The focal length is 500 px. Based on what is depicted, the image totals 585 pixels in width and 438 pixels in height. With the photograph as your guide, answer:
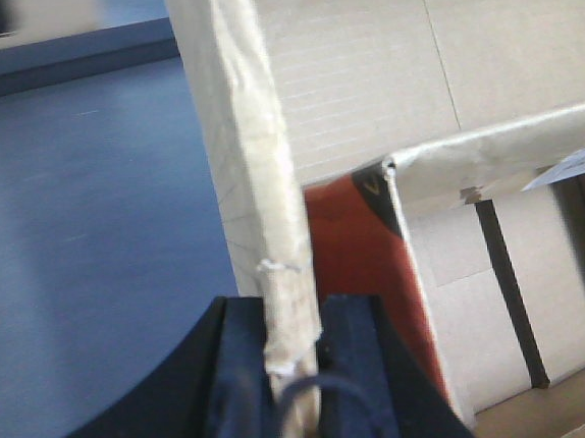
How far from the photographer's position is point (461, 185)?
19.5 centimetres

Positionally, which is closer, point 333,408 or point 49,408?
point 333,408

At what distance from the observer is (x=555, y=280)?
1.049ft

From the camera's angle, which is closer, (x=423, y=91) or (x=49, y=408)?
(x=423, y=91)

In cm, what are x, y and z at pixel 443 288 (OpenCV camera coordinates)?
(8.8, 4.1, 29.8)

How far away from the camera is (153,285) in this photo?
1.918ft

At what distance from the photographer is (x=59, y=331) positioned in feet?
1.783

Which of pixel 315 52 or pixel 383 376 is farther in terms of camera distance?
pixel 315 52

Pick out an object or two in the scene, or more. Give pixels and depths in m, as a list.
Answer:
- brown cardboard box [362,57]: 0.298 m

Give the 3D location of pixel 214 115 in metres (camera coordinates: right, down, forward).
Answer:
(-0.019, -0.025, 0.121)

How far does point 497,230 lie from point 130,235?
1.434 feet

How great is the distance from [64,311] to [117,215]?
12.7 cm

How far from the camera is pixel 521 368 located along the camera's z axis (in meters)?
0.311

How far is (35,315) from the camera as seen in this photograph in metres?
0.544

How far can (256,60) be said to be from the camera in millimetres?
101

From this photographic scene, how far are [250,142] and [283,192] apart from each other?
0.012 m

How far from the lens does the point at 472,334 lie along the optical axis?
0.991ft

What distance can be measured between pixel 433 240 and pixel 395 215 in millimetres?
168
